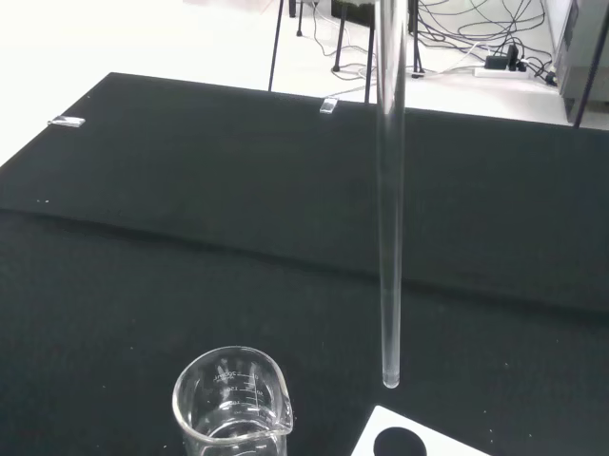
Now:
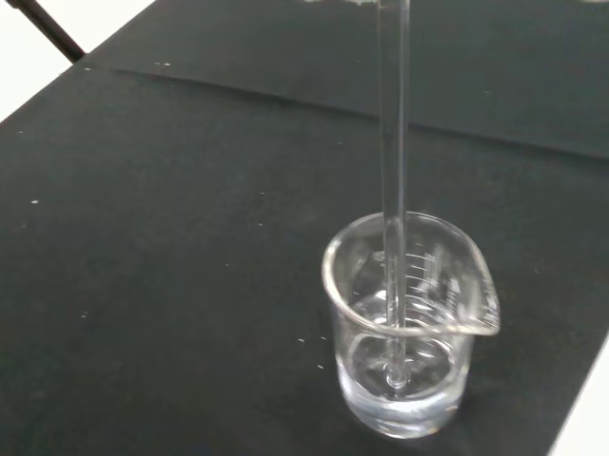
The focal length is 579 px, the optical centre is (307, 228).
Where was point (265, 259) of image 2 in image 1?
[134, 381]
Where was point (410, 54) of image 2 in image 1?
[259, 193]
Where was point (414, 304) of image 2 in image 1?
[249, 413]
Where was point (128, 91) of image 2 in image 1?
[13, 229]
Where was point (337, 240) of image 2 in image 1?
[182, 376]
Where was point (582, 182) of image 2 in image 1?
[381, 301]
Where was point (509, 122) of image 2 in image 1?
[332, 251]
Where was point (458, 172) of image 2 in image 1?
[292, 295]
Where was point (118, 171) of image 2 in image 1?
[3, 306]
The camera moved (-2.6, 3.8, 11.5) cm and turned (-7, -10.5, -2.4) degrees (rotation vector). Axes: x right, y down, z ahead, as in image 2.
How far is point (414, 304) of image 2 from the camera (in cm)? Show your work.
Same point in image 1: (249, 413)
Lens distortion: small
With the camera's turn undone = (249, 413) rotated by (7, 10.5, 2.4) degrees = (350, 337)
Disparity in x = 350 − 414 = -64 px
Pixels from centre = 350 − 307 = 43 px
Depth = (focal length × move right − pixels from centre × move ahead) ÷ disparity = (579 × (-2.6) − 43 × 11.5) ÷ (-64) = (-1505.4 − 494.5) ÷ (-64) = -1999.9 ÷ (-64) = 31.2 cm
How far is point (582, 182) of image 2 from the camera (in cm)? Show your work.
Same point in image 1: (381, 301)
Lens distortion: small
With the camera's turn undone = (381, 301) rotated by (7, 10.5, 2.4) degrees = (490, 237)
Disparity in x = 490 − 582 = -92 px
Pixels from centre = 490 − 307 = 183 px
Depth = (focal length × move right − pixels from centre × move ahead) ÷ disparity = (579 × (-2.6) − 183 × 11.5) ÷ (-92) = (-1505.4 − 2104.5) ÷ (-92) = -3609.9 ÷ (-92) = 39.2 cm
